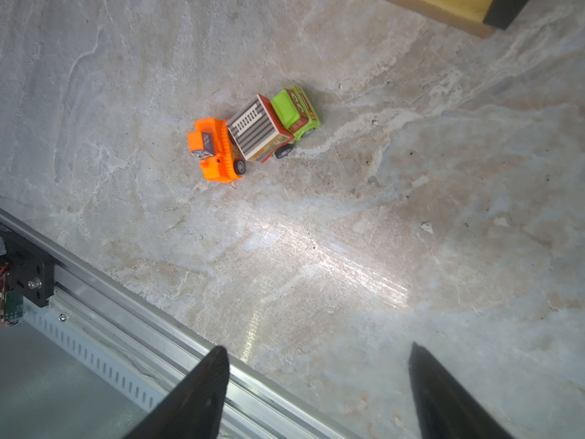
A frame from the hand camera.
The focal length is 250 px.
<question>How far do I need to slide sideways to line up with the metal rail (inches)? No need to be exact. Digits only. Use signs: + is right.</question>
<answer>-8</answer>
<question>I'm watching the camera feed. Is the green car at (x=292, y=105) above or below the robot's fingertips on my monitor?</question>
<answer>Above</answer>
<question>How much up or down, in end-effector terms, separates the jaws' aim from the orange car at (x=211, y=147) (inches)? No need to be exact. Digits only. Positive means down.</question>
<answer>-2</answer>
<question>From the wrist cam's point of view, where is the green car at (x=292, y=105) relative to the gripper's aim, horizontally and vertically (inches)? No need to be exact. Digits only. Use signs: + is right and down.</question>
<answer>[-1, -3]</answer>
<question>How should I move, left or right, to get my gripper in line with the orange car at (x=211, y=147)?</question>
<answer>left</answer>
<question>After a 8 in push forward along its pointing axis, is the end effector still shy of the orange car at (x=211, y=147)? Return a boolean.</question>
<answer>False</answer>
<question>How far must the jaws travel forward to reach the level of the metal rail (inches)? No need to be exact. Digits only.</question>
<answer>5</answer>
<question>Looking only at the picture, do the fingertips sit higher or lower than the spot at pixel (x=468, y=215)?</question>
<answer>Lower</answer>
